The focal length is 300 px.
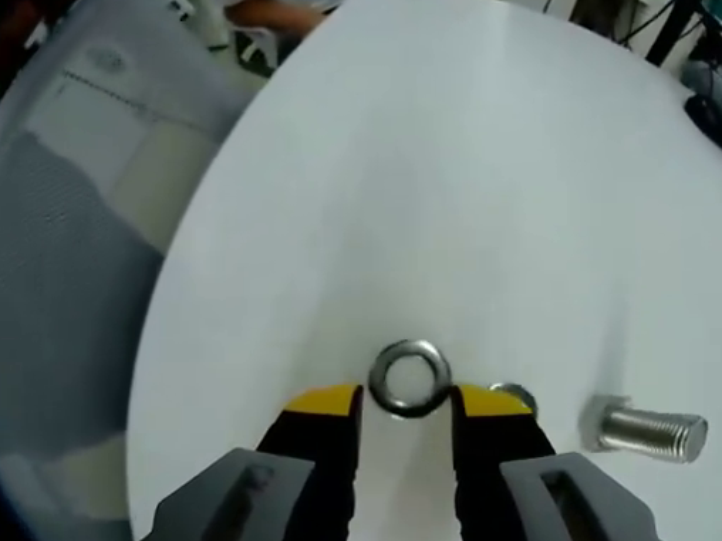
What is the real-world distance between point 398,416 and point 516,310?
72 mm

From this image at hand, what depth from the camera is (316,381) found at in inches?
5.09

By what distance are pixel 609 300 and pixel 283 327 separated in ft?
0.546

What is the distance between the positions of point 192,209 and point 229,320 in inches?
3.11

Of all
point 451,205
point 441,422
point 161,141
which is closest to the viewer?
point 441,422

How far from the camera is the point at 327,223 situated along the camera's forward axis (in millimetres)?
151

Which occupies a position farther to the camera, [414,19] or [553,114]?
[414,19]

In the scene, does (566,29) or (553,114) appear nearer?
(553,114)

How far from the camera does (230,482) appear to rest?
0.051 metres

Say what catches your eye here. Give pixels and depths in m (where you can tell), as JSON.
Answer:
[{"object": "washer", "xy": [410, 378], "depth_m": 0.124}, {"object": "large bolt", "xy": [648, 429]}]

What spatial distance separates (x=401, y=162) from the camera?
0.512ft

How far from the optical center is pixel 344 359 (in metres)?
0.130

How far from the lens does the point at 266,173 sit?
0.547 ft

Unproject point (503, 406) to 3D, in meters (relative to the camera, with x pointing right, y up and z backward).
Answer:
(0.045, -0.045, -0.083)

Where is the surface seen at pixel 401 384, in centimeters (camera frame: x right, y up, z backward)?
(1.7, -5.0, -12.4)

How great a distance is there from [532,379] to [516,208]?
87 millimetres

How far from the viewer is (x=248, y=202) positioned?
0.163 meters

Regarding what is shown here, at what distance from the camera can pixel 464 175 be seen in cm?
14.9
